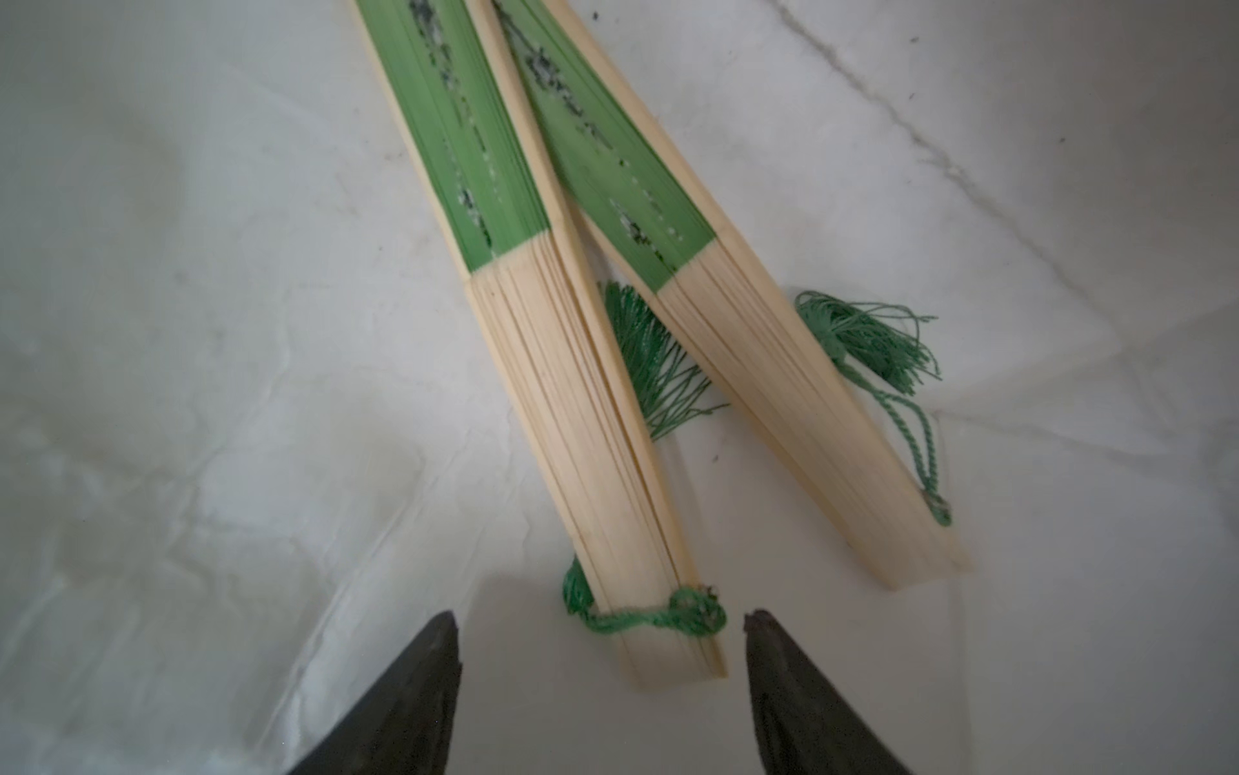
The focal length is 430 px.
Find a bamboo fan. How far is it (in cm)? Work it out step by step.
Position in the image: (531, 289)
Edges: (477, 316), (588, 271)
Span in the image = √((588 − 477)² + (316 − 271)²) = 120 px
Physical span ≈ 2.7 cm
Depth = focal length × physical span ÷ span in the image = 430 × 2.7 ÷ 120 = 9.7 cm
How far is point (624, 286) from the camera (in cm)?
11.7
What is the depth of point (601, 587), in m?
0.109
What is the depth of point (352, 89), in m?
0.103
